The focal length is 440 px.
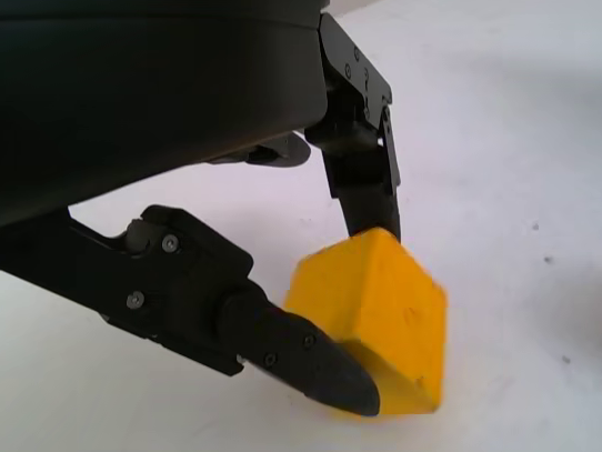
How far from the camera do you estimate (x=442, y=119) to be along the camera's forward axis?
13.81 inches

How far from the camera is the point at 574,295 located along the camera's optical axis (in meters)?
0.213

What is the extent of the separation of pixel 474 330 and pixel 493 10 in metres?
0.423

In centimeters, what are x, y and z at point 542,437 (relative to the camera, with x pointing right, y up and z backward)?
(9.4, -8.2, -17.3)

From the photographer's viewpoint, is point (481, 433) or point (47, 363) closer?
point (481, 433)

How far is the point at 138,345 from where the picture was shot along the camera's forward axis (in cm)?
26.4

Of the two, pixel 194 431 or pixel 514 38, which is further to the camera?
pixel 514 38

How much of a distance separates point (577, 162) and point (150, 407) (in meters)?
0.296

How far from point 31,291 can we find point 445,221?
1.014 ft

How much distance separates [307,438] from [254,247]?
135 mm

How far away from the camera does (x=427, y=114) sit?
0.361 metres

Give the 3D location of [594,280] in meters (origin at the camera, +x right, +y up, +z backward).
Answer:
(0.144, -0.027, -0.217)

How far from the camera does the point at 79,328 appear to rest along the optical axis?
11.36 inches

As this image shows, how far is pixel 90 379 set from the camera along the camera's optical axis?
257mm

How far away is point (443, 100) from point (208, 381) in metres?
0.291

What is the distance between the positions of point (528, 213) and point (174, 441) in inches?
9.08

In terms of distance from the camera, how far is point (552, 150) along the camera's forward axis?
0.294 meters

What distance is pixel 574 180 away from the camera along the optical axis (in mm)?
270

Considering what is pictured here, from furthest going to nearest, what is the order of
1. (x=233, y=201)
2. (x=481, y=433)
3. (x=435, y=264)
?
(x=233, y=201) → (x=435, y=264) → (x=481, y=433)

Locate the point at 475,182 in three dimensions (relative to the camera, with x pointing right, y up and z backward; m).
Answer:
(0.115, 0.029, -0.289)

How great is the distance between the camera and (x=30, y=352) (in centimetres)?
28.6

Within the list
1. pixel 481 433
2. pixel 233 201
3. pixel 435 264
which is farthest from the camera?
pixel 233 201

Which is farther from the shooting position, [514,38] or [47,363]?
[514,38]
